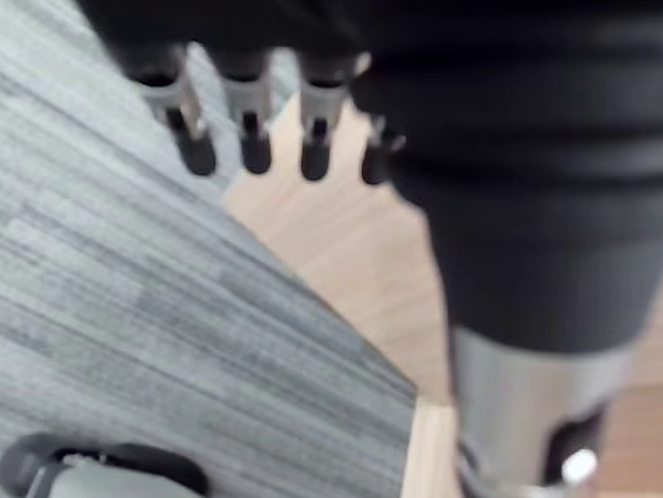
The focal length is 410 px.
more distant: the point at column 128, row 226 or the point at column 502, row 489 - The point at column 128, row 226
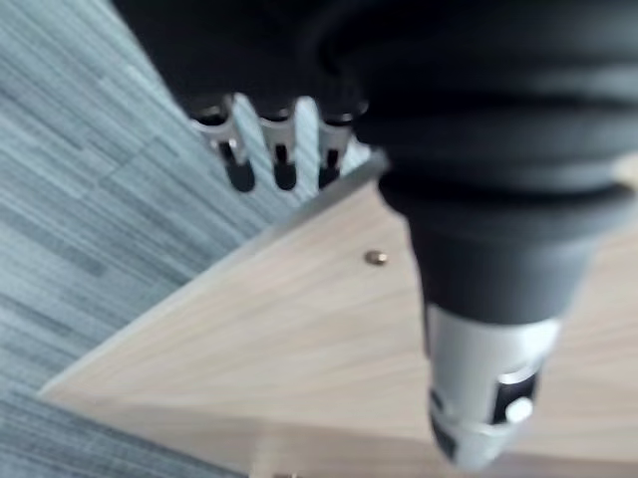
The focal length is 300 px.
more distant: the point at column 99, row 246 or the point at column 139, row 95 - The point at column 139, row 95
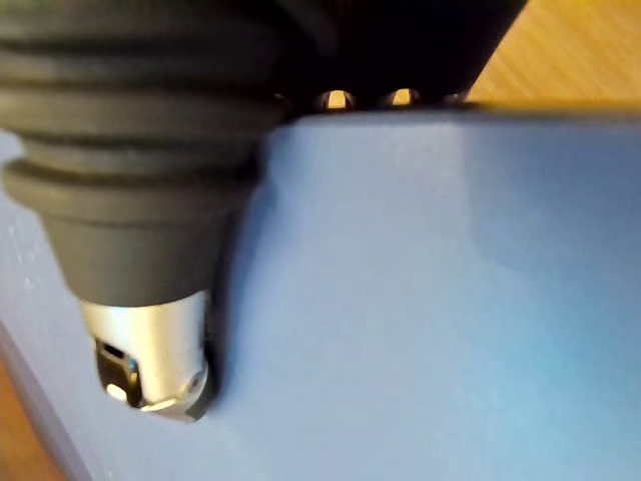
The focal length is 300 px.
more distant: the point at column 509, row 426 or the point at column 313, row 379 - The point at column 313, row 379
